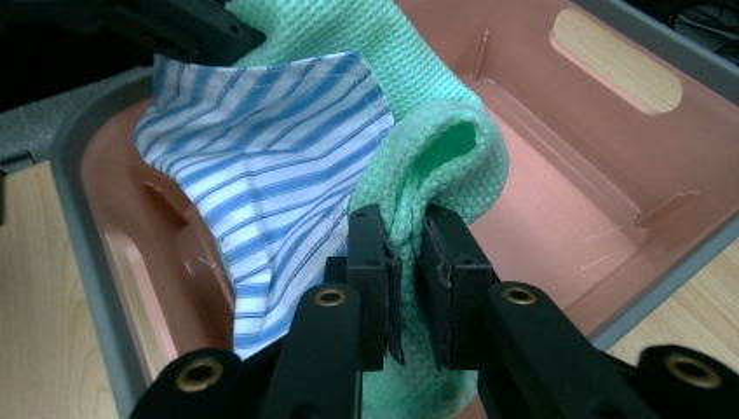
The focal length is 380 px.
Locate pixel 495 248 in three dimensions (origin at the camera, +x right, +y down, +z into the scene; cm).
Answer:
(7.4, 2.3, 22.2)

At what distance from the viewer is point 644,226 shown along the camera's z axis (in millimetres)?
223

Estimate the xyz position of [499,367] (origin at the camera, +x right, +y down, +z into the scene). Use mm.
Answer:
(23, 28, 66)

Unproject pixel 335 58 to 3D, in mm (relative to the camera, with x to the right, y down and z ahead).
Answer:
(-10, -44, 111)

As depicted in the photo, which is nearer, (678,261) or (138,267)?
(678,261)

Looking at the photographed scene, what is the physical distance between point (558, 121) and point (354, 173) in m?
0.198

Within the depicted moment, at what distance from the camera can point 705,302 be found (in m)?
0.206

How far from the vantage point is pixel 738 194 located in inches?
6.39

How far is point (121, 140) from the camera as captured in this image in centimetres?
17.7

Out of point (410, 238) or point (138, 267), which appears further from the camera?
point (138, 267)

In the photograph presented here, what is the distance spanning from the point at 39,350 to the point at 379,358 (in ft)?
0.735

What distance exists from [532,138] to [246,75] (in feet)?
0.700

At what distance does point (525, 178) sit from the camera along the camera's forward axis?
0.245m

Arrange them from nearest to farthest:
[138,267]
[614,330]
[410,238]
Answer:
1. [410,238]
2. [614,330]
3. [138,267]

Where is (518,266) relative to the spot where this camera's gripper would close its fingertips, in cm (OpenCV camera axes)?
(7.6, 2.6, 10.3)

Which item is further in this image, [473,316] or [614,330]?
[614,330]

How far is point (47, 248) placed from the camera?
0.755 feet

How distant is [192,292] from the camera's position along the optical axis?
20.8 cm

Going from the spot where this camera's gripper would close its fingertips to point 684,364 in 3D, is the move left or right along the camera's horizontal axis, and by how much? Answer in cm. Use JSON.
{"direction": "right", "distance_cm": 3.7}

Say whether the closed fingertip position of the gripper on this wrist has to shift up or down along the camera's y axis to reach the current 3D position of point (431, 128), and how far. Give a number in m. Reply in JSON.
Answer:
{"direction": "up", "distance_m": 0.026}

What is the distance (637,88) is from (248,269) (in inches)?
8.65

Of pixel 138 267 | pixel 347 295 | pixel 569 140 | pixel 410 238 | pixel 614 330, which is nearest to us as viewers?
pixel 347 295

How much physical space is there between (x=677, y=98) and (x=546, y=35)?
8.2 cm

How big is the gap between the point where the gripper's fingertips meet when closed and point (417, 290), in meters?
0.025

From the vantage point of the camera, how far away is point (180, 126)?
0.386 ft

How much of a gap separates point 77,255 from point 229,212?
0.064 m

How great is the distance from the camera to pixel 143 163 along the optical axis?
0.631 ft
